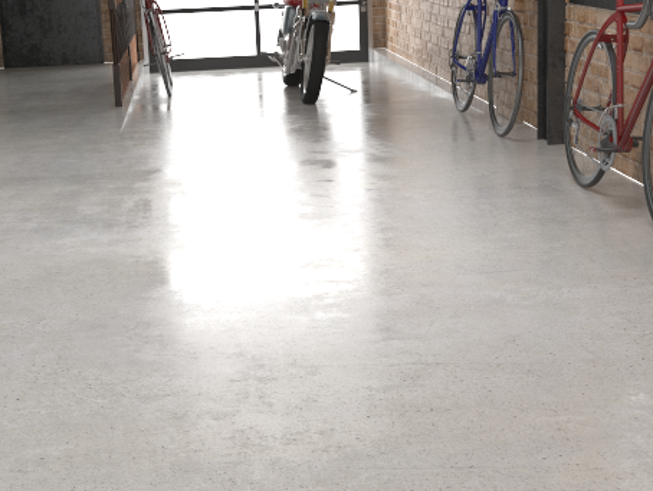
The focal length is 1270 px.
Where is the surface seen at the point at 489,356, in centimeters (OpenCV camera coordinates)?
(45, 30, 352)

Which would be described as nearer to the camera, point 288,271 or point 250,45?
point 288,271

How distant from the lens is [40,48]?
12.6 m

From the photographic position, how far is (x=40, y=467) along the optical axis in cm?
287

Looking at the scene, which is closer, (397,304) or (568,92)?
(397,304)

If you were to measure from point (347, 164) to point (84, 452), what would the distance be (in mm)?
3750

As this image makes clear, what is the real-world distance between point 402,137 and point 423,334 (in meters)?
3.70

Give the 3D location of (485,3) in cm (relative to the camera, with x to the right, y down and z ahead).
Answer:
(98, -149, 787)

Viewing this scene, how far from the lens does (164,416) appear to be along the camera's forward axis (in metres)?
3.15

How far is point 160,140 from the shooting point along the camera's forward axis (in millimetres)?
7569

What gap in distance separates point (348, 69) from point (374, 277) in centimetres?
793

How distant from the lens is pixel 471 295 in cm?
411

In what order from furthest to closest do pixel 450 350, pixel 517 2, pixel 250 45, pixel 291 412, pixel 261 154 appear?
pixel 250 45 → pixel 517 2 → pixel 261 154 → pixel 450 350 → pixel 291 412

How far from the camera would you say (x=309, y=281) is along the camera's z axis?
4.34 metres

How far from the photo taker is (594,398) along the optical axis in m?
3.19

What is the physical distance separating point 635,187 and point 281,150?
212 cm

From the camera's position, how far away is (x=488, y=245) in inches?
187

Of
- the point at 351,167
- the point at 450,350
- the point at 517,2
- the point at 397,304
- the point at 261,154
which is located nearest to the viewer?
the point at 450,350

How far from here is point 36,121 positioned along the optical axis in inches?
339

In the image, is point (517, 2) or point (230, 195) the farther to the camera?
point (517, 2)

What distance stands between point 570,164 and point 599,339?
7.79 ft

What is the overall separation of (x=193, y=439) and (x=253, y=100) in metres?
6.81

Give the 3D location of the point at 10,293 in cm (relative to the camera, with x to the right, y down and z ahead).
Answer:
(-108, 16, 433)
